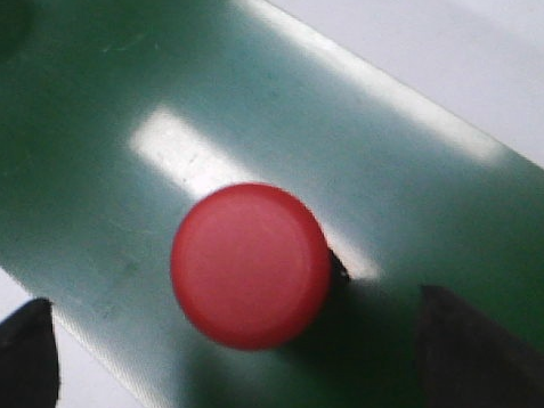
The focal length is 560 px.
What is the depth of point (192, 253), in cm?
12.0
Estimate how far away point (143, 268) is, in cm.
20.3
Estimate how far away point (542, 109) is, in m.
0.253
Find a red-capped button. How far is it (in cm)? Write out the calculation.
Position in the image: (251, 261)
Endpoints: (250, 184), (250, 349)
Span in the image = 349 - 184 = 165 px
Real span ≈ 3.5 cm
Distance = focal length * real span / span in the image = 560 * 3.5 / 165 = 11.9 cm
